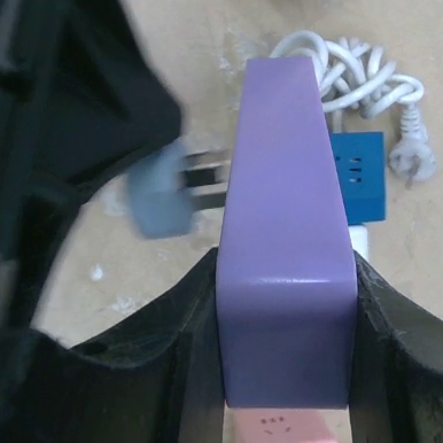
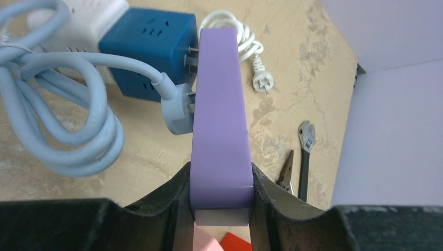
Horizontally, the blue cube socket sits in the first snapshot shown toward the right.
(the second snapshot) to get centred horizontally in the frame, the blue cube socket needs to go right.
